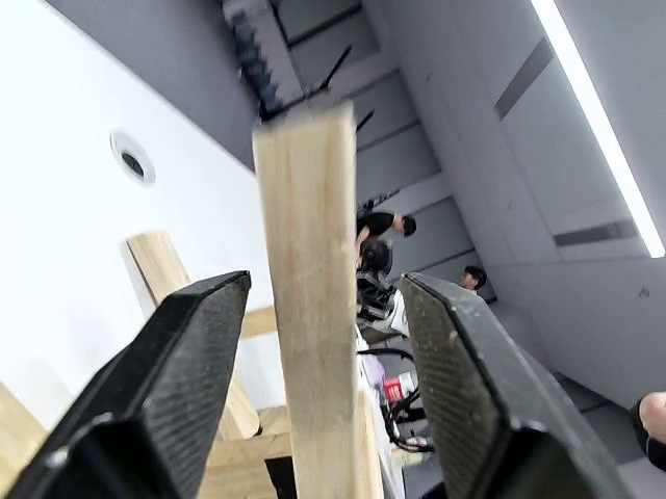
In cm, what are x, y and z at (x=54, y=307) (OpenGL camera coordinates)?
(-18.3, -2.7, -20.6)

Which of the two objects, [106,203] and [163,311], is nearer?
[163,311]

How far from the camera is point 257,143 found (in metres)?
0.082

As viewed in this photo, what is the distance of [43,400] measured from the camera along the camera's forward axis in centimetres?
17.7

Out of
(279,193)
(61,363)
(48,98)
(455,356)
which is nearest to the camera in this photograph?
(455,356)

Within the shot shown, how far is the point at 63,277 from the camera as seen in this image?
8.70 inches

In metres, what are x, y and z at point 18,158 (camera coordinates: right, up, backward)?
(-0.222, 0.076, -0.219)

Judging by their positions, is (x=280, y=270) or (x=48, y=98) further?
(x=48, y=98)

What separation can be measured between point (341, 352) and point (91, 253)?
0.251 m

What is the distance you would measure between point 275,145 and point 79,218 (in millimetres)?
255

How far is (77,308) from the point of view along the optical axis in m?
0.221

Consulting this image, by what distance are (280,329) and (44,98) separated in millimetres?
323

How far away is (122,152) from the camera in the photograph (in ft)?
1.103

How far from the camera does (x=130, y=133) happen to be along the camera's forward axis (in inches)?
14.22

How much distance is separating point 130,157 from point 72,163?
85 mm

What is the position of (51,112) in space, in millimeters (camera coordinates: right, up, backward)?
(-238, 130, -263)

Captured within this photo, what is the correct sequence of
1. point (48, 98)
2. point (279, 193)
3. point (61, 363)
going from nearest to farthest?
point (279, 193) → point (61, 363) → point (48, 98)

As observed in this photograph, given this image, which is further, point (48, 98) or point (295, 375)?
point (48, 98)

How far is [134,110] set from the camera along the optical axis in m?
0.389

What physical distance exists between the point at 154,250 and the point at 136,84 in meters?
0.264

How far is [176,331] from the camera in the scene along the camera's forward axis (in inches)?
2.46

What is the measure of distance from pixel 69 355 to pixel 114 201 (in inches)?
6.16

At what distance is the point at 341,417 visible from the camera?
0.336 ft
